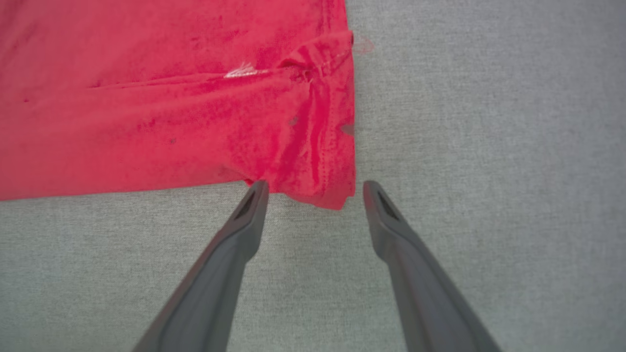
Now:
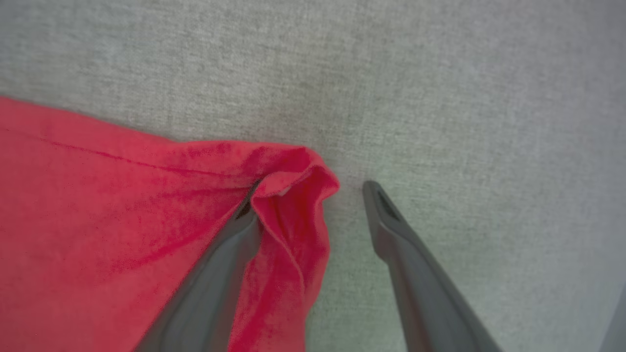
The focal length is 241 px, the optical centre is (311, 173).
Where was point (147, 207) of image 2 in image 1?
[260, 45]
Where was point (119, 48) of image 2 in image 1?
out of view
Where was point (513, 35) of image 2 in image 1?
out of view
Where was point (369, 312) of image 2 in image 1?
[414, 97]
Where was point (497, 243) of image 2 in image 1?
[498, 41]
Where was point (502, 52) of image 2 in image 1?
out of view
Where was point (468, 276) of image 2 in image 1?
[485, 66]
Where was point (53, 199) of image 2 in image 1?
[212, 47]
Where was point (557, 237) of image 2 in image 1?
[552, 36]
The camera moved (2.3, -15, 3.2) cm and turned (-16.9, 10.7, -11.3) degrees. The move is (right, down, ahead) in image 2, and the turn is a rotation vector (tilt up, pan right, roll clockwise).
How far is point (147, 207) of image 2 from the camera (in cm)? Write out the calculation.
In image 1: (260, 45)
Lens distortion: small
Corrected for the turn = (260, 45) rotated by (16.9, -10.7, 11.3) degrees = (234, -95)
Shift in y = -95 − 207 = -302 px
Pixels from centre = -95 − 173 = -268 px
Depth = (focal length × move down − pixels from centre × move ahead) / shift = (241 × (-15) − (-268) × 3.2) / (-302) = (-3615 − (-857.6)) / (-302) = -2757.4 / (-302) = 9.1 cm
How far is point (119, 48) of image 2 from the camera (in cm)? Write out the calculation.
In image 1: out of view, so can't triangulate
Estimated depth ≈ 8.2 cm
